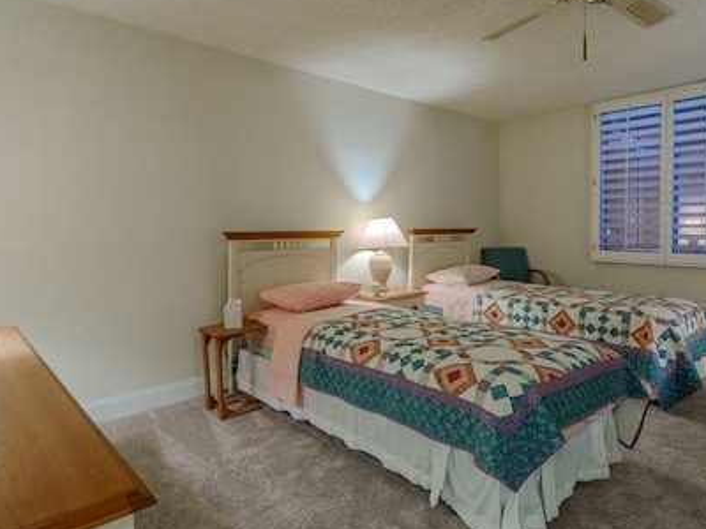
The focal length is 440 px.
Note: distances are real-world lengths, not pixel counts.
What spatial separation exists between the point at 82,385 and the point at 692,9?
4315mm

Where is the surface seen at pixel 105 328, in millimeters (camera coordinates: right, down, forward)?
(-1533, 390, 2682)

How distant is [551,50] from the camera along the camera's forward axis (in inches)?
128

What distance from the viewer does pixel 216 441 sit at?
2511mm

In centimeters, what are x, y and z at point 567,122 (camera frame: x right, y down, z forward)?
(241, -163, 507)

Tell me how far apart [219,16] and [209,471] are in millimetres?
2561

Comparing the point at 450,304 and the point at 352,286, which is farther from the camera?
the point at 450,304

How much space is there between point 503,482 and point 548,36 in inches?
110

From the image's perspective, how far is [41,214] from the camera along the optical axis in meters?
2.41

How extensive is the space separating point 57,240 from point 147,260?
1.72 ft

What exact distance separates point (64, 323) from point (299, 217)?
1.81 m

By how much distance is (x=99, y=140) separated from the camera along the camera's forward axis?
8.48ft

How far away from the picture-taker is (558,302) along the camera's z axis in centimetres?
365

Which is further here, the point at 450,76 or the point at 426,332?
the point at 450,76

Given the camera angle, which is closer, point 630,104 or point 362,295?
point 362,295

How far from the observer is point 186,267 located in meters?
3.02

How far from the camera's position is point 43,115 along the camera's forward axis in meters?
2.38

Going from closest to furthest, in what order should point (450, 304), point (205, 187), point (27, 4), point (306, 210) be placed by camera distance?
point (27, 4), point (205, 187), point (306, 210), point (450, 304)

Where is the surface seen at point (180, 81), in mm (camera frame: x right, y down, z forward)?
(-1180, -1253, 2894)

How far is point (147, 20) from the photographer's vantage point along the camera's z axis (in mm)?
2603

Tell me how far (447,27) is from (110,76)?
2161 mm

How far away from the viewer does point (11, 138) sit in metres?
2.29

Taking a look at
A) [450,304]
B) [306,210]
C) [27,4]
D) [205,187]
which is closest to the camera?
[27,4]
